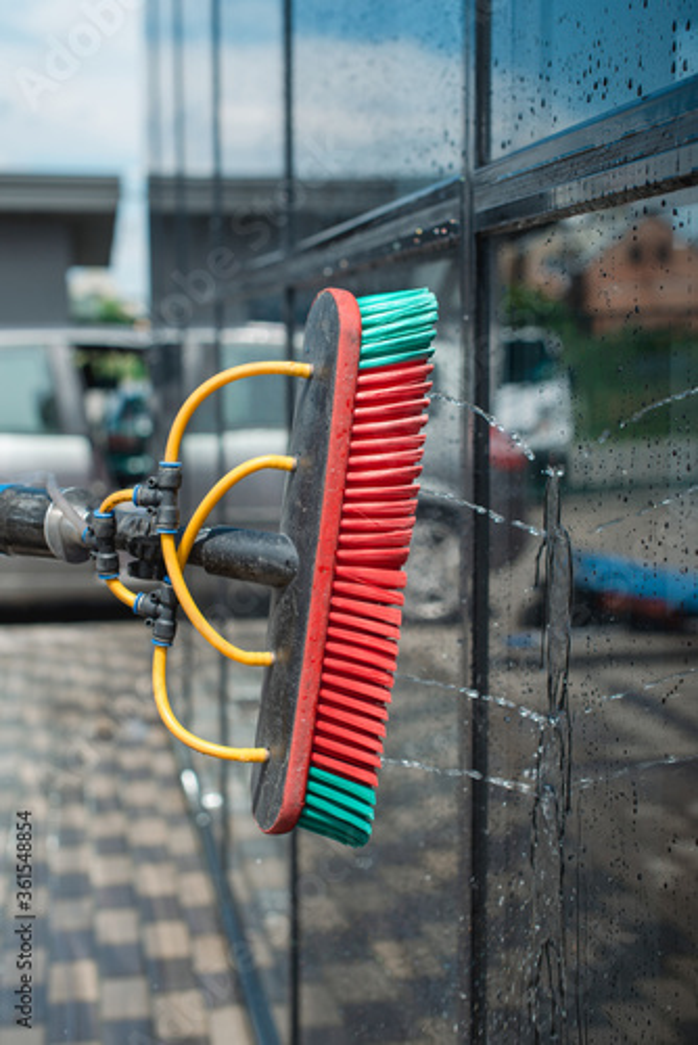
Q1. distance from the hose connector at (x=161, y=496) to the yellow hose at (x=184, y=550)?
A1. ~3.0 cm

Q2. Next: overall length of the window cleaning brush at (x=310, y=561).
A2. ~26.7 cm

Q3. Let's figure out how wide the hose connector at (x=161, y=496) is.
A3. ~2.1 cm

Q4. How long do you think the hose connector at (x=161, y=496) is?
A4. ~3.6 cm

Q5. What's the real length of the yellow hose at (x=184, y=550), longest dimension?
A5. ~18.6 cm

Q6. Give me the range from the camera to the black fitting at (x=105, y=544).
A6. ~95.4 cm

